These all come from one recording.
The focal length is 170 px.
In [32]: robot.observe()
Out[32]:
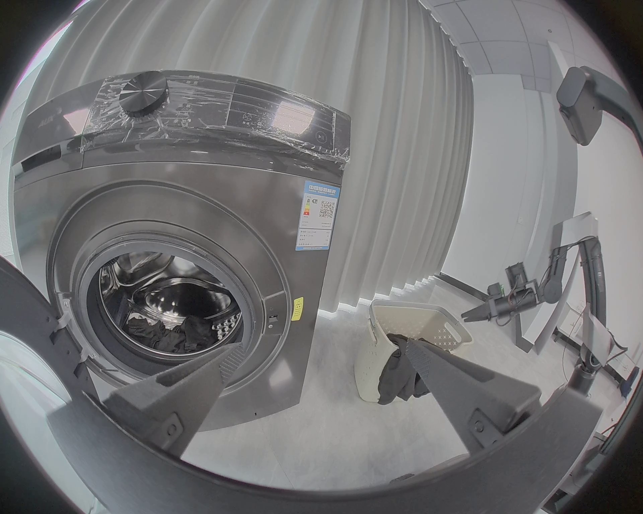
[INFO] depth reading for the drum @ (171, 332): 37.0 centimetres
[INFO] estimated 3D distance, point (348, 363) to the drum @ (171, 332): 71.9 centimetres
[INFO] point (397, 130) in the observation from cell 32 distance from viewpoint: 77.9 centimetres
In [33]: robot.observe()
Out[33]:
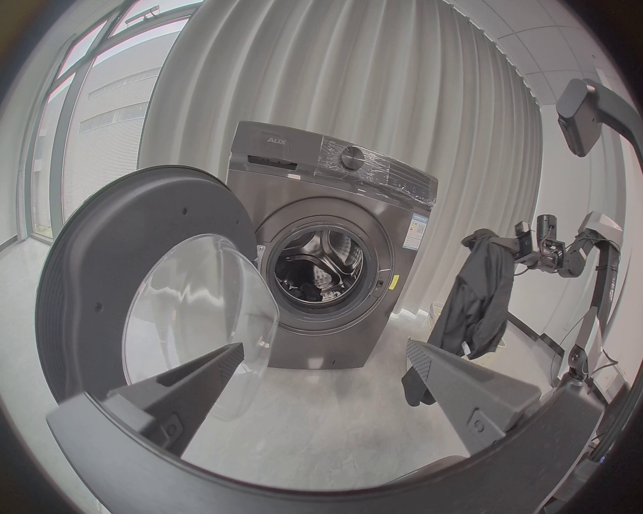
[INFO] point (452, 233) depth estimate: 99.6 centimetres
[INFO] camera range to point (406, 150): 80.5 centimetres
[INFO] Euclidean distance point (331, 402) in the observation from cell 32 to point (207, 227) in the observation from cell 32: 70.5 centimetres
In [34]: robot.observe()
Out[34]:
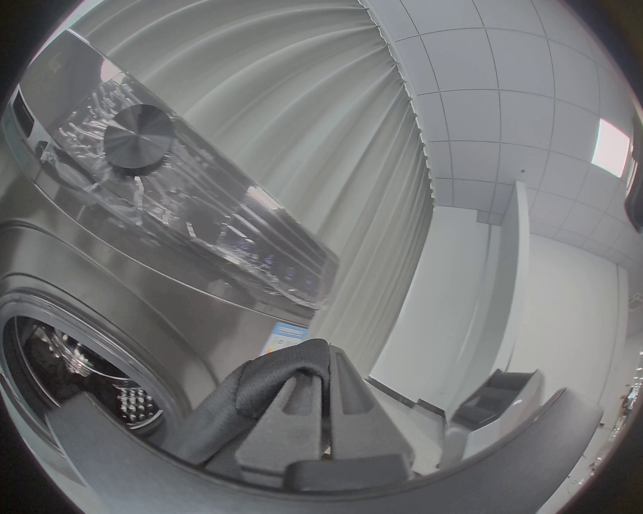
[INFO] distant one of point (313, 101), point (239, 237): point (313, 101)
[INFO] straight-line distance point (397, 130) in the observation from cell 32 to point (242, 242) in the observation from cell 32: 101.9 centimetres
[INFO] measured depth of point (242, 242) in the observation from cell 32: 23.2 centimetres
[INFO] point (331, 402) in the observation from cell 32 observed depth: 53.9 centimetres
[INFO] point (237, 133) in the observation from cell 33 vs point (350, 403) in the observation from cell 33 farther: point (350, 403) in the observation from cell 33
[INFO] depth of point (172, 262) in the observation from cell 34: 12.2 centimetres
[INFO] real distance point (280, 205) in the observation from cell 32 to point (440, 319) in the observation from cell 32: 78.8 centimetres
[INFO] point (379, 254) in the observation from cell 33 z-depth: 50.9 centimetres
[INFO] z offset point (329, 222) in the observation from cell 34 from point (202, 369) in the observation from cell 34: 74.6 centimetres
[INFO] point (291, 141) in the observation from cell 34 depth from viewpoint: 64.2 centimetres
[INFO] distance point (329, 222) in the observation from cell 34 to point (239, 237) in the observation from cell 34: 77.1 centimetres
